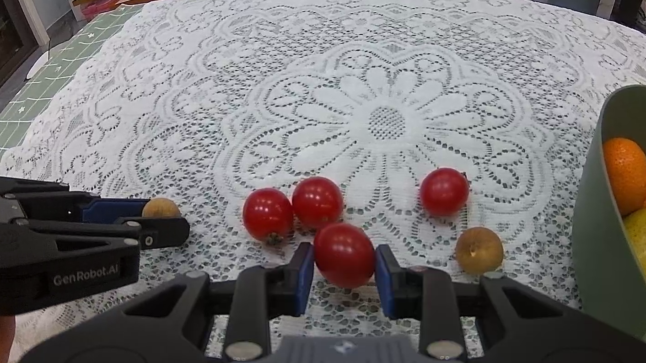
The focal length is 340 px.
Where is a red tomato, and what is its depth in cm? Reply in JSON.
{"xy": [344, 250], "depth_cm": 14.1}
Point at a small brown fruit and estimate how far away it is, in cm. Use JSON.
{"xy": [158, 206], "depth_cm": 19.1}
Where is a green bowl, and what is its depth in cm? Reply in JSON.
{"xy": [608, 274], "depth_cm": 11.1}
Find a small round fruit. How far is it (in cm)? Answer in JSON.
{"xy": [478, 250], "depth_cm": 16.6}
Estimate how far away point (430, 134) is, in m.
0.249
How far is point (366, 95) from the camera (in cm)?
28.0
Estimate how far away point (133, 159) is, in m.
0.254
